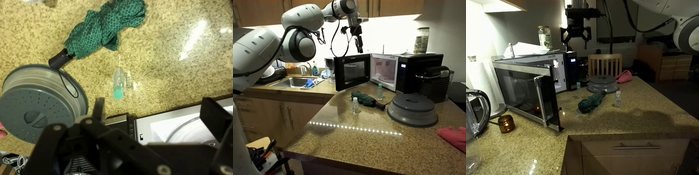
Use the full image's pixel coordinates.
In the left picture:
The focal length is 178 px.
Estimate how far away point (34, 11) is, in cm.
42.7
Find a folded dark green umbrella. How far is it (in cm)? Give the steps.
Location: (105, 27)
Endpoints: (88, 10), (118, 39)
Apparent size = √((118 - 88)² + (39 - 10)²) = 42 px
Real size ≈ 9.2 cm
Depth = focal length × real size / apparent size = 178 × 9.2 / 42 = 39.0 cm
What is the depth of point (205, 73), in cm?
50.9
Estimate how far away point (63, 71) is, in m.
0.509
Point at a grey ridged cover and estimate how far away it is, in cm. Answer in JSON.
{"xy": [35, 112], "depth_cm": 48.9}
